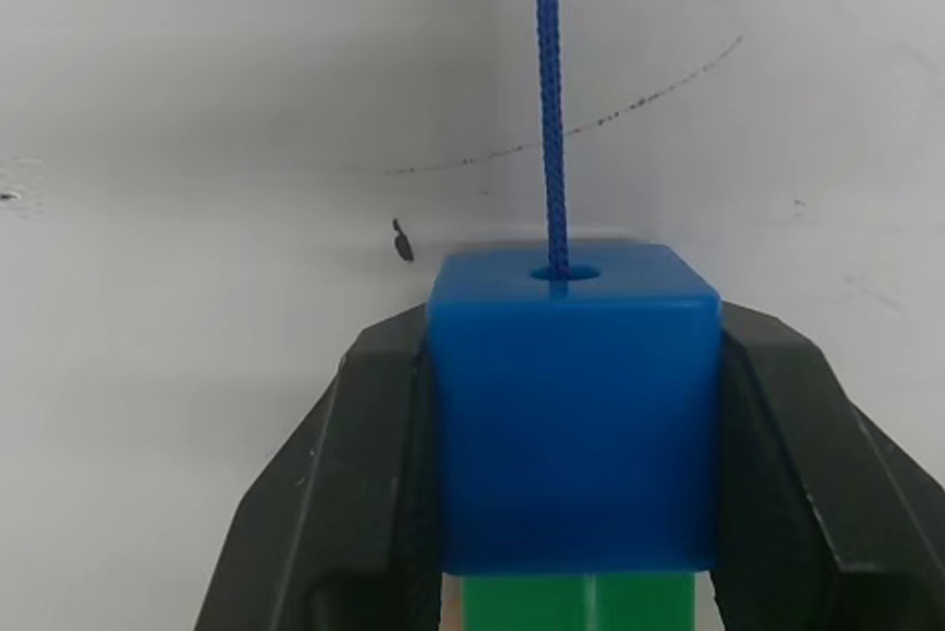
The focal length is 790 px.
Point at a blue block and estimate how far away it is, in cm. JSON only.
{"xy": [577, 387], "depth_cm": 7.7}
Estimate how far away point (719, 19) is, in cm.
10.4
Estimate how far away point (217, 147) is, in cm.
11.5
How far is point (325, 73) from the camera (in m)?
0.11
